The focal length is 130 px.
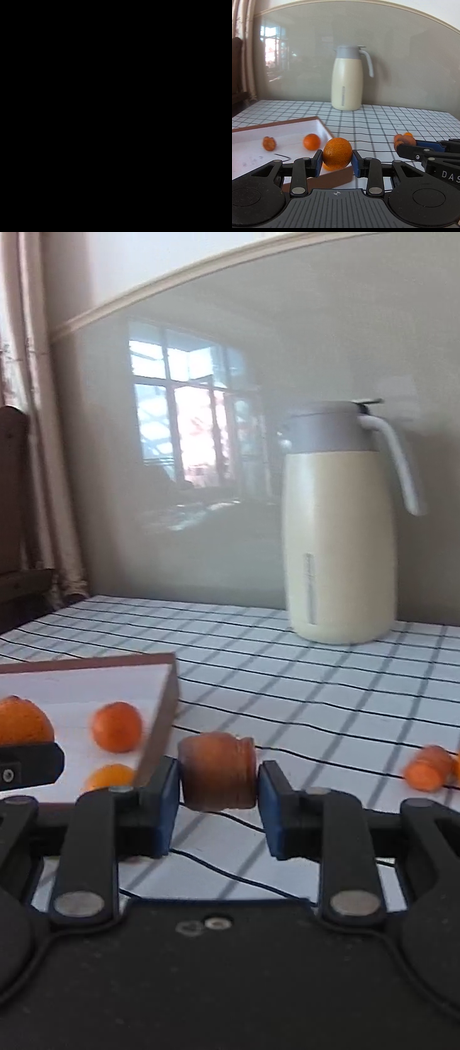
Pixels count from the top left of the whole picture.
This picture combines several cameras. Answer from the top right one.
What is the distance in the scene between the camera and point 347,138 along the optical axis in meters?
0.365

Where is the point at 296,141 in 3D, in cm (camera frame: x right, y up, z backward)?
(-13.1, -7.4, -32.5)

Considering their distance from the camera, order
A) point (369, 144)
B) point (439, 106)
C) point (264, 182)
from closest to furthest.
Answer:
1. point (264, 182)
2. point (369, 144)
3. point (439, 106)

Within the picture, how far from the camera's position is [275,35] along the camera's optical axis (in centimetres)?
55.4

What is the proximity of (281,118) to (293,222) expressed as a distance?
469 mm

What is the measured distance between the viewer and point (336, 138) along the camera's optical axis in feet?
0.483

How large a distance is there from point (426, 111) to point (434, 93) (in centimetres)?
13.0

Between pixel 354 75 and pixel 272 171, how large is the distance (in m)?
0.486

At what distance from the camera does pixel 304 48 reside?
1.934 feet

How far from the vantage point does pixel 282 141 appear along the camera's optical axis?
0.320m

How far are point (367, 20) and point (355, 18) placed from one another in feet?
0.207

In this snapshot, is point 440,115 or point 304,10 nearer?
point 304,10

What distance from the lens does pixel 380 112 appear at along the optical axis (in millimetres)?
566

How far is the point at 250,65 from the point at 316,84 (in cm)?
42.8

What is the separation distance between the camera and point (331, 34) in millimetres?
563

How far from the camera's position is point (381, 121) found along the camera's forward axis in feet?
1.583

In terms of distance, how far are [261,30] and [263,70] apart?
0.834 feet

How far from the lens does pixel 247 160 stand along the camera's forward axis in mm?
228

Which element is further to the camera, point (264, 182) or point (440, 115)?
point (440, 115)

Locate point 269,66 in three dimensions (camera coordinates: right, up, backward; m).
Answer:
(-0.427, 0.276, -0.621)

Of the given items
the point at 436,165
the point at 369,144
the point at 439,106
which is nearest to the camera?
the point at 436,165

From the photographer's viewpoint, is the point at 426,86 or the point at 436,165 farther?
the point at 426,86

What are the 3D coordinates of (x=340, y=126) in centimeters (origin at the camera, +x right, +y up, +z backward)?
(-1.8, -4.0, -43.2)
